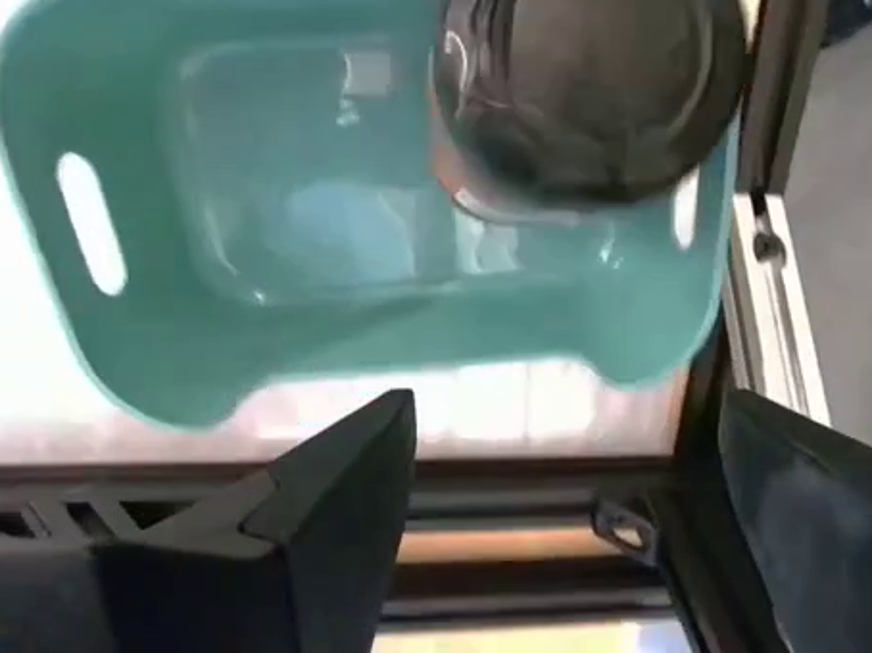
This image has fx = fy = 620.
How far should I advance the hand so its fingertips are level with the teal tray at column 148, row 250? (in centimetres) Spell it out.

Seven centimetres.

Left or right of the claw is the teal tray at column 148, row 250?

Left.

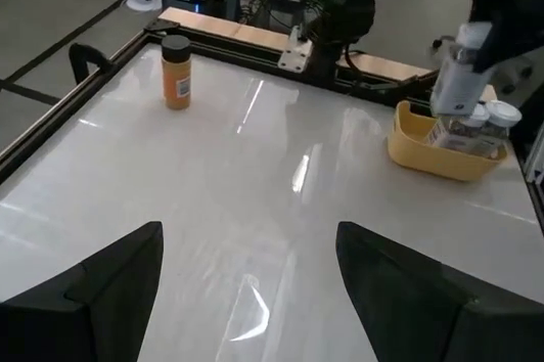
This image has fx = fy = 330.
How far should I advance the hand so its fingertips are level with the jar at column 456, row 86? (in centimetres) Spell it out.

Thirty-two centimetres.

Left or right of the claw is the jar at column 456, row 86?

Right.

